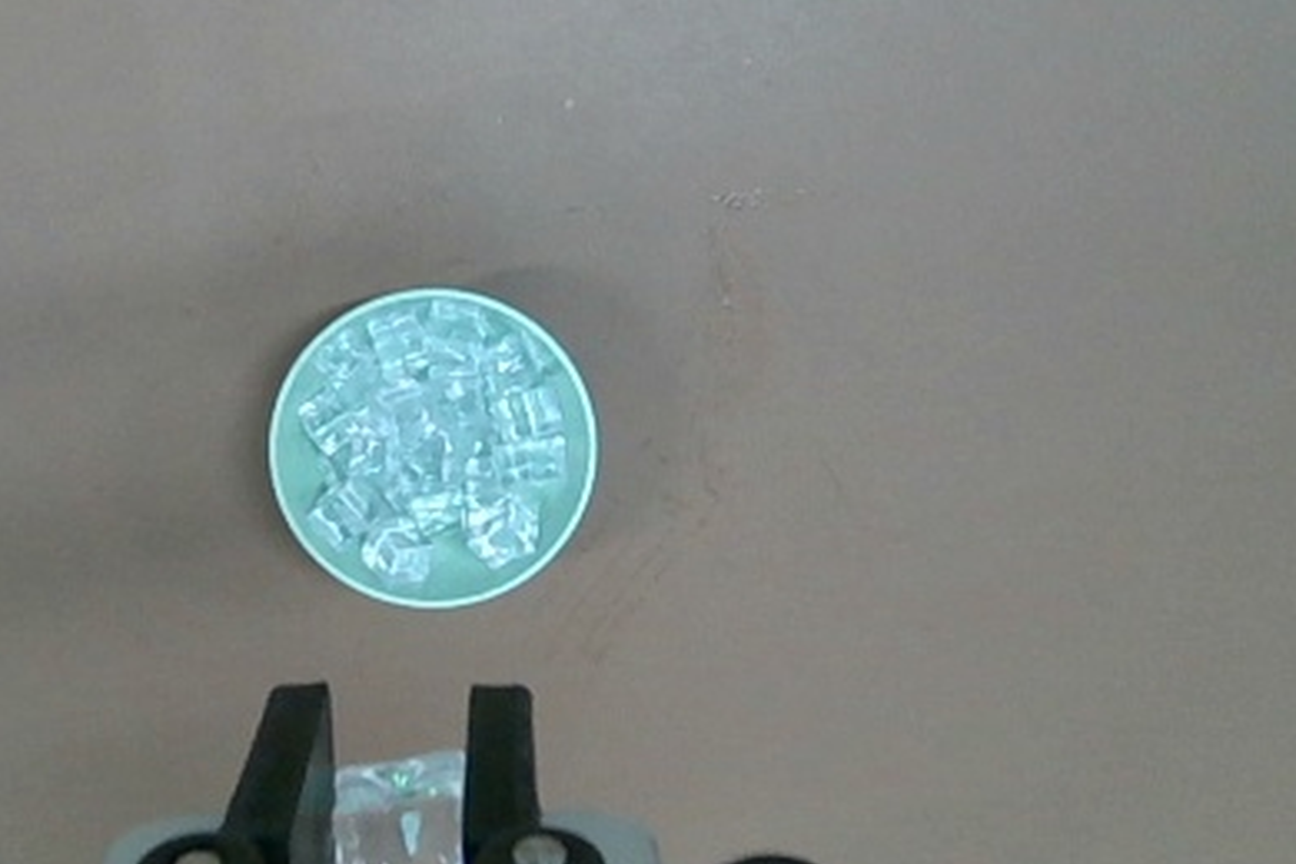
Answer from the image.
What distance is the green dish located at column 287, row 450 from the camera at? 53.3 cm
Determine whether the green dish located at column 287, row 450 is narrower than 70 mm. No
